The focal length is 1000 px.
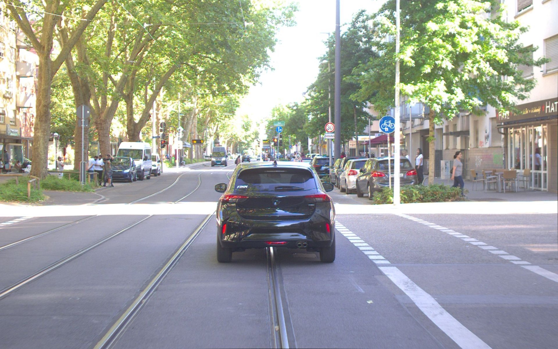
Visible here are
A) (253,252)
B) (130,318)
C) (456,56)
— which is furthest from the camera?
(456,56)

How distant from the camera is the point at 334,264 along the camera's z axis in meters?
13.8

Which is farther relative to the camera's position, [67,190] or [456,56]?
[67,190]

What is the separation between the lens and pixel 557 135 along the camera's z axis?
3678 cm

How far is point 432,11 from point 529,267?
20.2 meters

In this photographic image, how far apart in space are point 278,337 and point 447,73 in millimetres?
25614

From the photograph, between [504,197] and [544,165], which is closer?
[504,197]

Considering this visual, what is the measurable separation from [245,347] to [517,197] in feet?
92.4

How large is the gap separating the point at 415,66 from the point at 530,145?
9.94m

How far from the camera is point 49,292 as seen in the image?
11.2 metres

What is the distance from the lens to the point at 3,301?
10.6 meters

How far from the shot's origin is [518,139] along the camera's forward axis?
4231 centimetres

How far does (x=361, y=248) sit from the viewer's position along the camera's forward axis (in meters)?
16.5

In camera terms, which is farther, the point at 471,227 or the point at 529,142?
the point at 529,142

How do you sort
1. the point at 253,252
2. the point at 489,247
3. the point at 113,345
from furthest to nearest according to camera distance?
the point at 489,247, the point at 253,252, the point at 113,345

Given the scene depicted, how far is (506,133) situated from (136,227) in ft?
90.1

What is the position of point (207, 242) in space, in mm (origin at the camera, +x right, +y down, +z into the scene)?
(-1257, 1272, 17836)

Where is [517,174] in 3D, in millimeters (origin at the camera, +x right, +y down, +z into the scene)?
(9048, 131, 37543)

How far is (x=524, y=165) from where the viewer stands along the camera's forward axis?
41809mm

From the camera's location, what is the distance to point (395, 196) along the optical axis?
34.3 meters

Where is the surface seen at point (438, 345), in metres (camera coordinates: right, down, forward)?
(1.35, 1.45, 8.30)

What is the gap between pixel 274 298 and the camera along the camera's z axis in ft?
35.5

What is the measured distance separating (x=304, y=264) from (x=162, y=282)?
2667 millimetres
